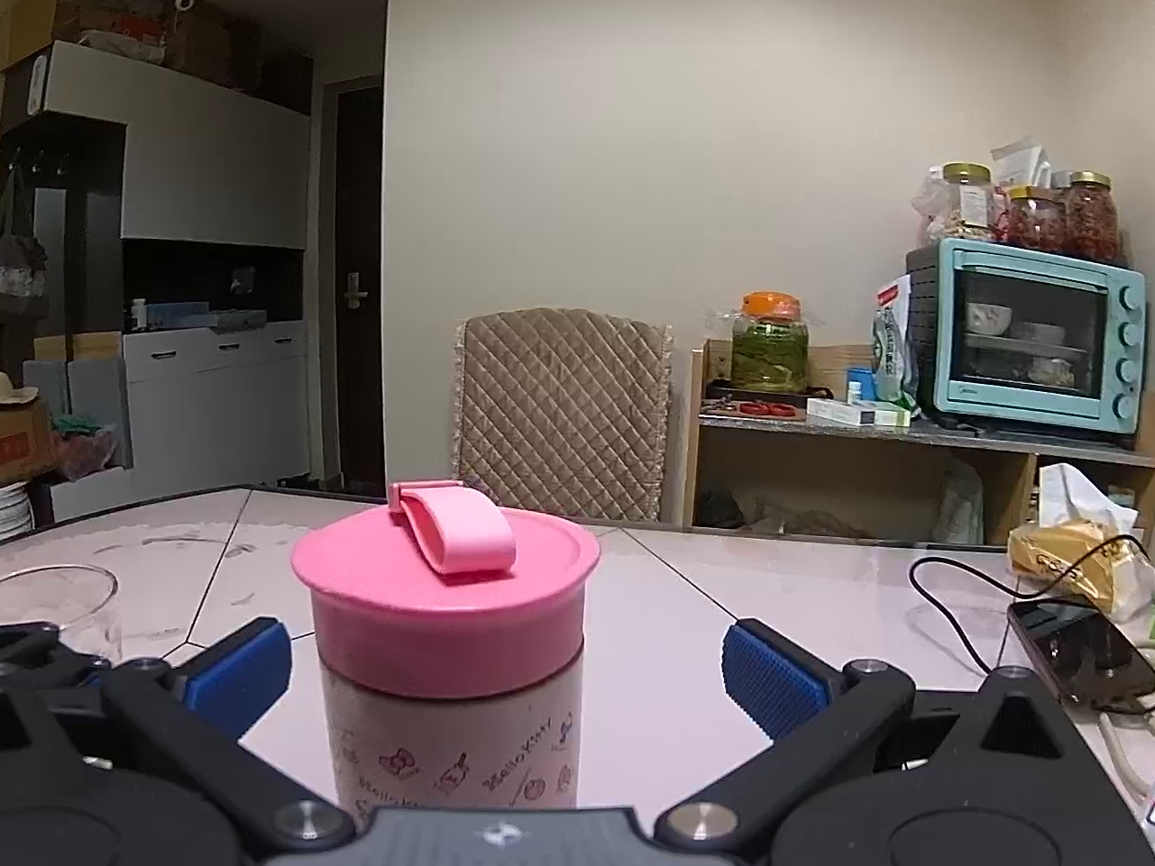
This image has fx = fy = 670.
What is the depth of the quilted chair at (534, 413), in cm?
132.7
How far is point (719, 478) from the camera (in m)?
1.30
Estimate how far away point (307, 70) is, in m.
2.94
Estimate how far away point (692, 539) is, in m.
0.62
